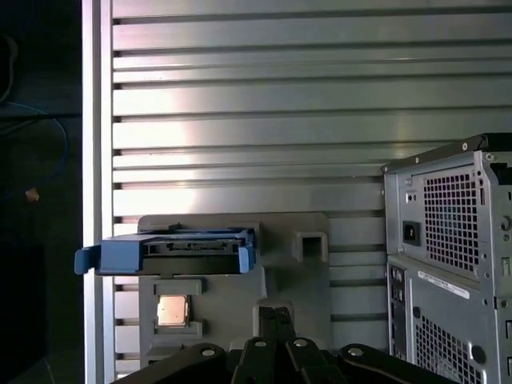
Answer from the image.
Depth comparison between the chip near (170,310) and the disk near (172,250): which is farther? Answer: The chip, by depth.
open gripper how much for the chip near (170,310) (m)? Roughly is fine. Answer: That'd be about 0.03 metres.
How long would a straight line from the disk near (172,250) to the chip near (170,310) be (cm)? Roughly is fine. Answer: Best guess: 17 centimetres.
